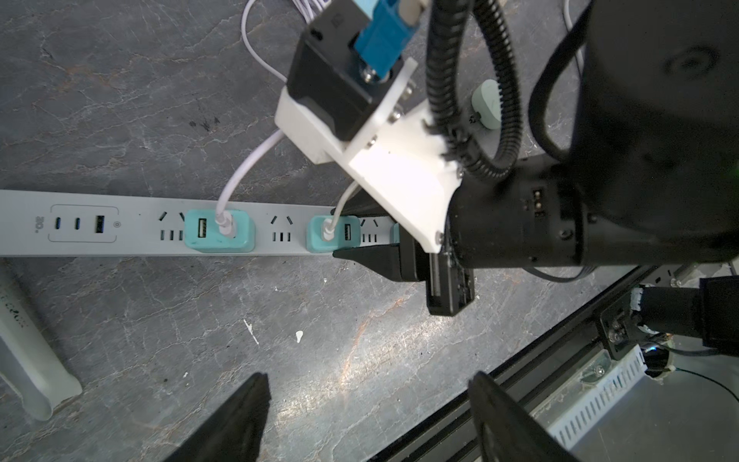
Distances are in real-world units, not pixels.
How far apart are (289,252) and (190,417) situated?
0.508 feet

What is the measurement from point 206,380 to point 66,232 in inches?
5.93

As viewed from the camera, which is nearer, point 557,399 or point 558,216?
point 558,216

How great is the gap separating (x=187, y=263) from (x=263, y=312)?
3.12 inches

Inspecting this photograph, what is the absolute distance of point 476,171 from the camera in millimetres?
128

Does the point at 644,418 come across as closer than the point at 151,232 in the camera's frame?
No

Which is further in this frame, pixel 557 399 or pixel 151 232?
pixel 557 399

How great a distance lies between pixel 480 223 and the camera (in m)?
0.149

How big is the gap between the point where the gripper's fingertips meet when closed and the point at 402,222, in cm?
7.1

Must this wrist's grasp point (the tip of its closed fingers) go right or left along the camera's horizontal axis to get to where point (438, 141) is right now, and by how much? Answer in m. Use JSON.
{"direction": "right", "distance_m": 0.034}

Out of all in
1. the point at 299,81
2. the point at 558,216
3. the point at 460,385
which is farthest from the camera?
the point at 460,385

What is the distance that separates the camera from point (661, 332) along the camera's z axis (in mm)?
375

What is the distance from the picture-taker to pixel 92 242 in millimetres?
193

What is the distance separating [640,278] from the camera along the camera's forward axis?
1.353ft

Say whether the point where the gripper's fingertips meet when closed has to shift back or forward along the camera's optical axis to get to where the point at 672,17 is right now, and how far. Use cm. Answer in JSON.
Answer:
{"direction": "back", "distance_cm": 2.3}

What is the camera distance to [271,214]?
0.763 feet

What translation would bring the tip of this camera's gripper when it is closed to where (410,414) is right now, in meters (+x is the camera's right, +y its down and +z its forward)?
(0.046, 0.133, 0.184)

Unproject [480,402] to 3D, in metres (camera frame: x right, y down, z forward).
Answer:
(0.037, 0.052, 0.085)

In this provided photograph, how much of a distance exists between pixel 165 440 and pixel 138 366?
0.202 ft

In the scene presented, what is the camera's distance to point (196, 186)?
24.5 cm

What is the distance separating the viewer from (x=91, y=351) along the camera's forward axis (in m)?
0.208

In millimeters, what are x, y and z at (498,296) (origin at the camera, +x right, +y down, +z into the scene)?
(168, 77, 334)

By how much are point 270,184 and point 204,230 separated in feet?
0.315

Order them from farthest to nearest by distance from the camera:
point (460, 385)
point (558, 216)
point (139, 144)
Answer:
point (460, 385), point (139, 144), point (558, 216)

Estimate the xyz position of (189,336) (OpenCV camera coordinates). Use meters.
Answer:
(-0.158, 0.085, 0.229)

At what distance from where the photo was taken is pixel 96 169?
0.224 meters

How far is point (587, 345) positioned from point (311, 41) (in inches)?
18.82
